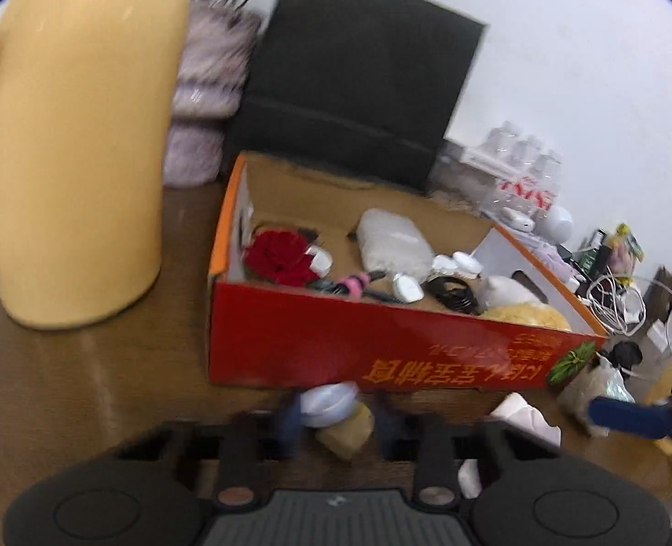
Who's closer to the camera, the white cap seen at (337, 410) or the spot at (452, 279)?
The white cap seen at (337, 410)

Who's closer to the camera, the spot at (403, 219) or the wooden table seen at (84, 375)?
The wooden table seen at (84, 375)

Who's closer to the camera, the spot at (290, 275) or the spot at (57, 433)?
The spot at (57, 433)

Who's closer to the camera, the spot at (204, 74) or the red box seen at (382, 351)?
The red box seen at (382, 351)

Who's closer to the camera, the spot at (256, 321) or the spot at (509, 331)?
The spot at (256, 321)

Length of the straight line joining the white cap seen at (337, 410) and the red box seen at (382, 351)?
Approx. 3.9 centimeters

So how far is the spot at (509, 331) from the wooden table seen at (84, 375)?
Approx. 24.9 centimeters

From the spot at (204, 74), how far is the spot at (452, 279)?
Approx. 35.4 centimeters

